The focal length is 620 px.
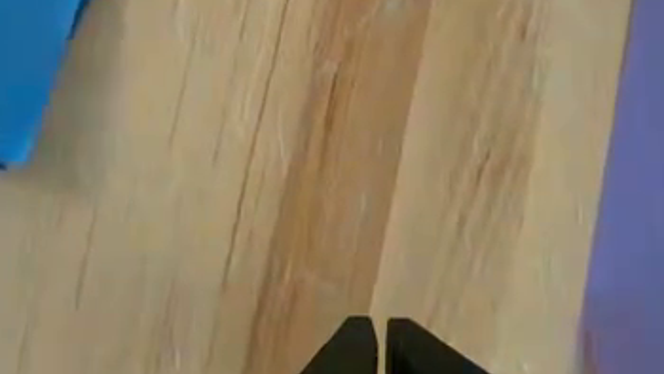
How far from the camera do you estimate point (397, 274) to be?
0.514 feet

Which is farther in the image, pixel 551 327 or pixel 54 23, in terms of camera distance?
pixel 551 327

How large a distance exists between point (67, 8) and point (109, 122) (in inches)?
0.91

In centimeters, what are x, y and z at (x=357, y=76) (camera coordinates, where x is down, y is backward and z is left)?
(-2.7, -15.3, -0.6)

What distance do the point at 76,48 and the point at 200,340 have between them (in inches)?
2.59

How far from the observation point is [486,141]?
0.563ft

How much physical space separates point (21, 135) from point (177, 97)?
1.26 inches

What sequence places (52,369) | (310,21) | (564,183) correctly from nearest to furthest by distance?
1. (52,369)
2. (310,21)
3. (564,183)

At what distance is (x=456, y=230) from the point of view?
0.17 meters

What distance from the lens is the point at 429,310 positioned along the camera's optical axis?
0.16 metres

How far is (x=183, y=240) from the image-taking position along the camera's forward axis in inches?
5.19

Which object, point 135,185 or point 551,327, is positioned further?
point 551,327

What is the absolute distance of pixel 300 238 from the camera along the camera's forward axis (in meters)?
0.14

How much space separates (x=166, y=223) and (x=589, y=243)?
12.9 cm

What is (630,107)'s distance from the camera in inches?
7.82

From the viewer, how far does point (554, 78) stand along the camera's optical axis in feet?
0.60

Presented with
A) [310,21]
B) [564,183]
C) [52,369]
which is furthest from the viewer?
[564,183]

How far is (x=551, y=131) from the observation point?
0.599ft

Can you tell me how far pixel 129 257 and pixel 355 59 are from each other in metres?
0.07

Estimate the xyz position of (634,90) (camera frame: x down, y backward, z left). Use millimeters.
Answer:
(-30, -200, -96)

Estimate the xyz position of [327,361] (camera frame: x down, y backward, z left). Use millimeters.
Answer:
(24, -83, 1)

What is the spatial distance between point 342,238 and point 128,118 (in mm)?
57

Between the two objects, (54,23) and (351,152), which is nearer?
(54,23)
